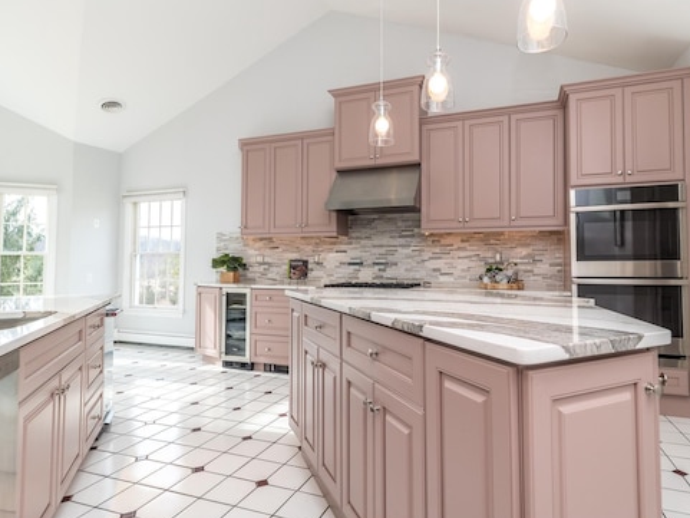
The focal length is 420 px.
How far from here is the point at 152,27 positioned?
4194mm

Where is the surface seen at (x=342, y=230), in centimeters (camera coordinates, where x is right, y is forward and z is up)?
(-1, 444, 31)

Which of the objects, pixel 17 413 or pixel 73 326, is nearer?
pixel 17 413

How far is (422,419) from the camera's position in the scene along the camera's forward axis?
1145mm

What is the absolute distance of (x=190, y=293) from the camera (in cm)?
553

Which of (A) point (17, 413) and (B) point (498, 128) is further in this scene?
(B) point (498, 128)

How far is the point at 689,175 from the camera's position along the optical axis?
2.67 m

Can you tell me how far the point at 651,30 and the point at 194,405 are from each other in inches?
172

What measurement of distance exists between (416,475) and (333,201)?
124 inches

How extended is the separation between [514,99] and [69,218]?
5.36m

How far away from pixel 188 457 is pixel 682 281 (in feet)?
10.9

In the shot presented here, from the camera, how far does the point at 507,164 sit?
11.6 feet

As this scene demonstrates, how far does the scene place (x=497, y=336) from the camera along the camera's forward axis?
0.95 meters

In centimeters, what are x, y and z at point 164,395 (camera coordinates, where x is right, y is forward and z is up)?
(-148, 365, -112)

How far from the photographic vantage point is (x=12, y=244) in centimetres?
533

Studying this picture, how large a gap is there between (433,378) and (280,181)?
150 inches

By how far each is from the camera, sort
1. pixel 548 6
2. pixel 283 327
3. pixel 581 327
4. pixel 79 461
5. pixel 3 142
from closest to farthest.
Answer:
pixel 581 327 → pixel 548 6 → pixel 79 461 → pixel 283 327 → pixel 3 142

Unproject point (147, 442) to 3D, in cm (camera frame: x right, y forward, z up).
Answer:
(-119, 271, -112)

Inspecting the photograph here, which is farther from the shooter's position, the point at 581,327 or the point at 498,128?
the point at 498,128

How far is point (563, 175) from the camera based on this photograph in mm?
3315

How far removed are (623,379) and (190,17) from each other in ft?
15.5

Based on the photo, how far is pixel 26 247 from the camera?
5393 millimetres

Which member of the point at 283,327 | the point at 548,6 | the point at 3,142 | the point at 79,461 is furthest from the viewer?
the point at 3,142
